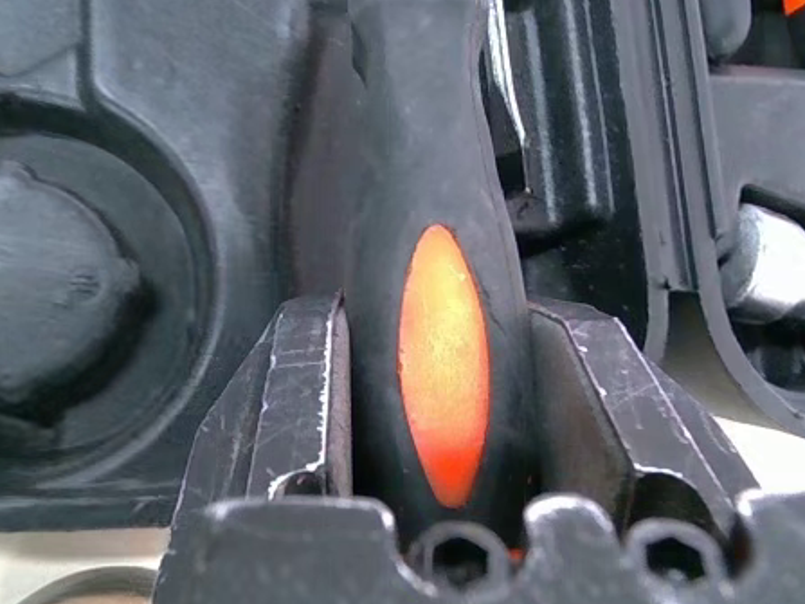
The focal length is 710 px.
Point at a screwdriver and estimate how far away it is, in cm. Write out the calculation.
Position in the image: (434, 282)
Edges: (356, 211), (502, 202)
Apparent size = √((502 − 356)² + (211 − 202)²) = 146 px
True size ≈ 1.8 cm
Distance from the camera = focal length × true size / apparent size = 710 × 1.8 / 146 = 8.8 cm
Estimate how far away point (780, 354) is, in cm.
13.6
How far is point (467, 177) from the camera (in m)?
0.086
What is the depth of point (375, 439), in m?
0.078
